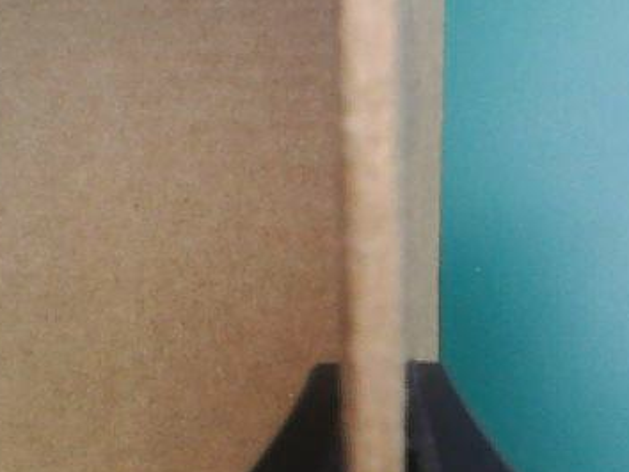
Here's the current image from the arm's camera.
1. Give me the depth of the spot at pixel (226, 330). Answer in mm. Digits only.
174
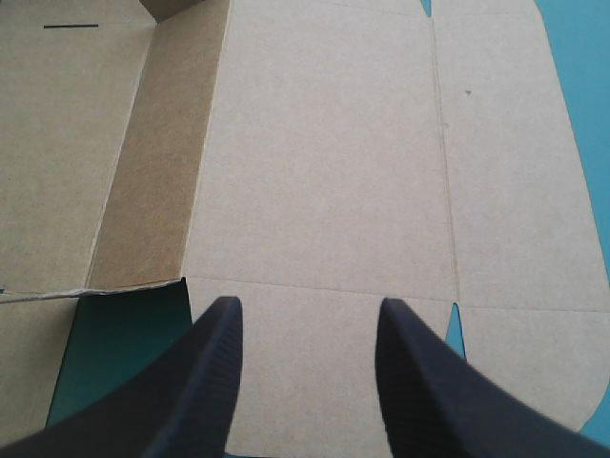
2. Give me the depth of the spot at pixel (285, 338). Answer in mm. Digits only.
308
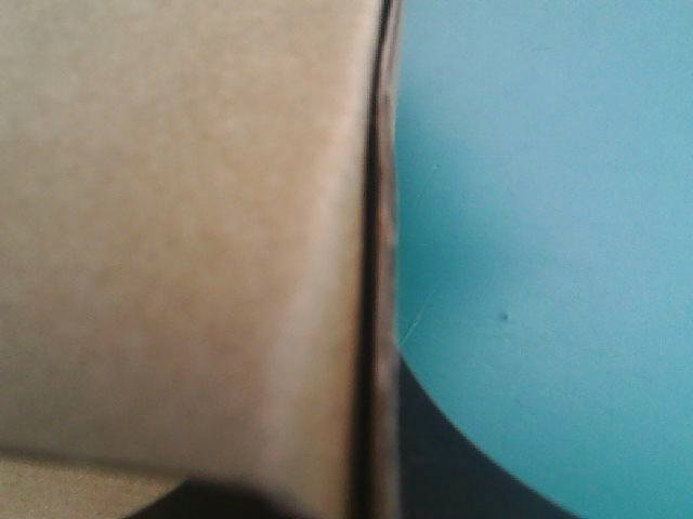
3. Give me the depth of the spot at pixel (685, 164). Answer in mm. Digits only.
203
